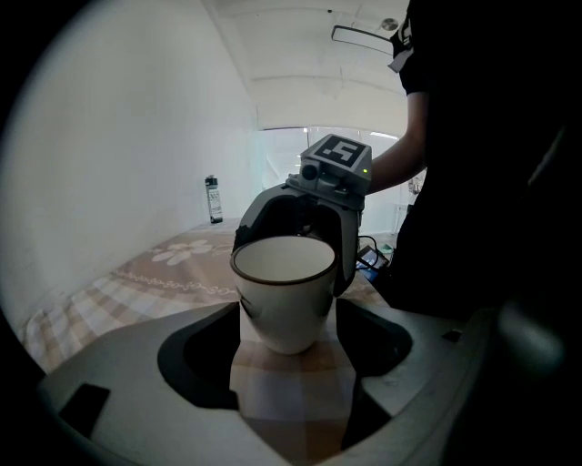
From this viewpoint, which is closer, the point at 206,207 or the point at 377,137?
the point at 206,207

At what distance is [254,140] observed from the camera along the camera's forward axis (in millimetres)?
1661

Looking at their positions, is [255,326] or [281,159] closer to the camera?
[255,326]

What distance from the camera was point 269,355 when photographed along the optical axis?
101 mm

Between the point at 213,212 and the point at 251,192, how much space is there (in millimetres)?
966

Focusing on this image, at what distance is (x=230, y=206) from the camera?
1027 millimetres

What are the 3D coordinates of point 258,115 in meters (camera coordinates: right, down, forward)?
(-0.555, -2.010, 1.900)

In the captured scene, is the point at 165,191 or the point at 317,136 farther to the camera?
the point at 317,136

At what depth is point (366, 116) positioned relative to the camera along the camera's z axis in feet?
6.661

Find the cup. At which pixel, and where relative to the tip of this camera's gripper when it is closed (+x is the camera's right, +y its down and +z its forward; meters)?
(284, 292), offset (-0.011, -0.022, -0.044)

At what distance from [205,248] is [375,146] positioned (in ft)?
10.860

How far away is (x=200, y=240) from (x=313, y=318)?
47.0 centimetres

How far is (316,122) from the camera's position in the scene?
6.904 ft

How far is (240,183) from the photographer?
123.8 cm

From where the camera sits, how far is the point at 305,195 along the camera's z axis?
0.518 ft

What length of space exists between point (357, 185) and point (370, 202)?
2.952 meters

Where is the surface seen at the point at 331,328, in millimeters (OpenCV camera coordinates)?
(43, 104, 126)

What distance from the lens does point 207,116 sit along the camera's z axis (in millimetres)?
629
